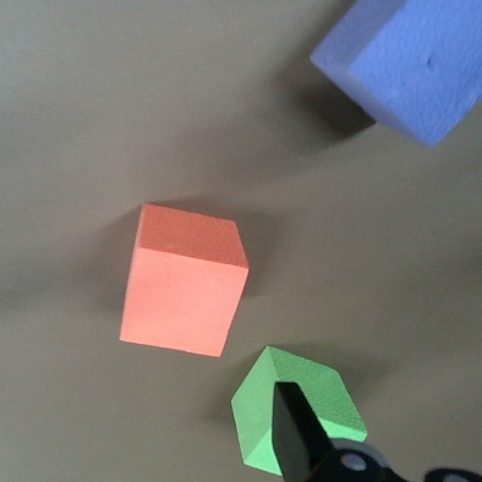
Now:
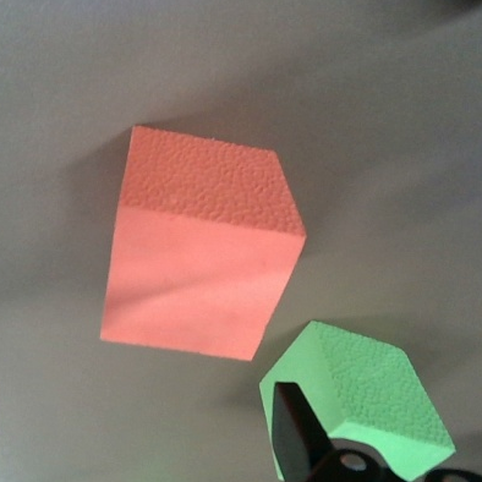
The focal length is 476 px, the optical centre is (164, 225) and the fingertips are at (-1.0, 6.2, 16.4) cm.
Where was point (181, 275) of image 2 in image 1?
[173, 293]
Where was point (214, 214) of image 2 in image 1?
[194, 254]
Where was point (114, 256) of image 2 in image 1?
[132, 280]
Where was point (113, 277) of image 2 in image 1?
[130, 295]
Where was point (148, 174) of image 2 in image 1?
[154, 231]
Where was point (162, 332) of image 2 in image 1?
[160, 335]
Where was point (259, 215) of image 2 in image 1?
[222, 256]
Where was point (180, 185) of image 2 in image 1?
[174, 238]
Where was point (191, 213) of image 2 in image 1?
[180, 253]
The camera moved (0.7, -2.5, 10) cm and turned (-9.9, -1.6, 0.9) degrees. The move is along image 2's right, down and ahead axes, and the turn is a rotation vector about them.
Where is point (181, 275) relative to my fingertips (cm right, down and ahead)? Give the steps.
In image 1: (173, 293)
Lens distortion: small
Corrected for the turn = (173, 293) rotated by (9.9, 1.6, -0.9) degrees = (187, 210)
Disparity in y = 210 - 275 = -65 px
Pixels from centre = 210 - 225 = -15 px
Depth = (focal length · move down - pixels from centre · move ahead) / disparity = (476 · (-2.5) - (-15) · 10) / (-65) = (-1190 - (-150)) / (-65) = -1040 / (-65) = 16.0 cm
Right of the camera = (x - centre x) · depth / focal length = (181 - 164) · 16.0 / 476 = 0.6 cm
Down from the camera = (y - centre y) · depth / focal length = (275 - 225) · 16.0 / 476 = 1.7 cm
From the fingertips = (right, down, depth) - fingertips = (0.6, 1.7, 16.0) - (-1.0, 6.2, 16.4) = (1.6, -4.5, -0.4) cm
If I closed now, would that point be between the fingertips? no
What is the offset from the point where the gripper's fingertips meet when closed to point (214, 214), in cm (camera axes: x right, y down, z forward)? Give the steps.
In image 1: (194, 254)
Lens distortion: small
Corrected for the turn = (194, 254) rotated by (9.9, 1.6, -0.9) degrees = (207, 171)
Disparity in y = 171 - 214 = -43 px
Pixels from centre = 171 - 225 = -54 px
Depth = (focal length · move down - pixels from centre · move ahead) / disparity = (476 · (-2.5) - (-54) · 10) / (-43) = (-1190 - (-540)) / (-43) = -650 / (-43) = 15.1 cm
Right of the camera = (x - centre x) · depth / focal length = (214 - 164) · 15.1 / 476 = 1.6 cm
Down from the camera = (y - centre y) · depth / focal length = (214 - 225) · 15.1 / 476 = -0.3 cm
From the fingertips = (right, down, depth) - fingertips = (1.6, -0.3, 15.1) - (-1.0, 6.2, 16.4) = (2.6, -6.5, -1.3) cm
If I closed now, would that point be between the fingertips? no
